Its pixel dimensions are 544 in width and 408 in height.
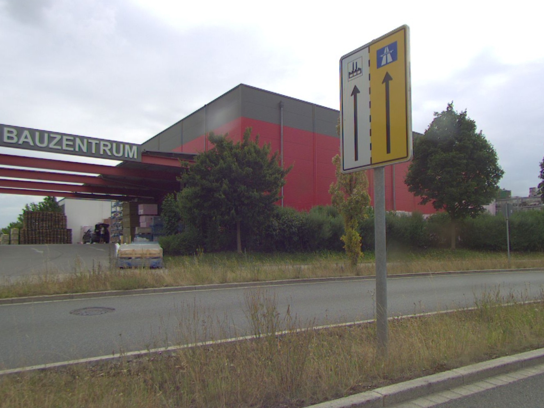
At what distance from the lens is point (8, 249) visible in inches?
878

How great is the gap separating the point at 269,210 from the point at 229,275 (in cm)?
905

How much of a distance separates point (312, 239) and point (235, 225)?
14.6ft

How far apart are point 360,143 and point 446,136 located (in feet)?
72.5

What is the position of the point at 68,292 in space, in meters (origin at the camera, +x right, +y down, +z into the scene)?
(-4.33, 1.81, 8.37)

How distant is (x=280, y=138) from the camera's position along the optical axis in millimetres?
31349

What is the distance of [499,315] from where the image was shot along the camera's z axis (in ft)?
23.3

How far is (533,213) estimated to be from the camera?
2909cm

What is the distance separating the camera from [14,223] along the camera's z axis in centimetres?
5342

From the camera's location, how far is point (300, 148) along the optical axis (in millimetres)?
32690

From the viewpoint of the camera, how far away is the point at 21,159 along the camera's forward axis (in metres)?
25.1

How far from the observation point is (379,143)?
5.15 metres

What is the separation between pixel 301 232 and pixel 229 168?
5.92 m

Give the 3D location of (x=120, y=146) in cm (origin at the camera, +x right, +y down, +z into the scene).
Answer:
(-906, -327, 2391)

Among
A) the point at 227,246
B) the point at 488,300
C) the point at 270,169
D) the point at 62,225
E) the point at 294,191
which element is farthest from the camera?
the point at 62,225

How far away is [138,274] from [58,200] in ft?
192

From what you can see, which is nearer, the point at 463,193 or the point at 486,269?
the point at 486,269

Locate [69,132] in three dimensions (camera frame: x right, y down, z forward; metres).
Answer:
(-11.25, -3.78, 22.24)

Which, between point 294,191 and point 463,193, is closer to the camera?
point 463,193

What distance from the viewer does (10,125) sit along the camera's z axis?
20537 millimetres

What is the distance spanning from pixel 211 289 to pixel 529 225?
26961mm

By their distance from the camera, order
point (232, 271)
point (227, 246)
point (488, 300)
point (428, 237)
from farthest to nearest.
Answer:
point (428, 237)
point (227, 246)
point (232, 271)
point (488, 300)

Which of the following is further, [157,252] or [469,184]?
[469,184]
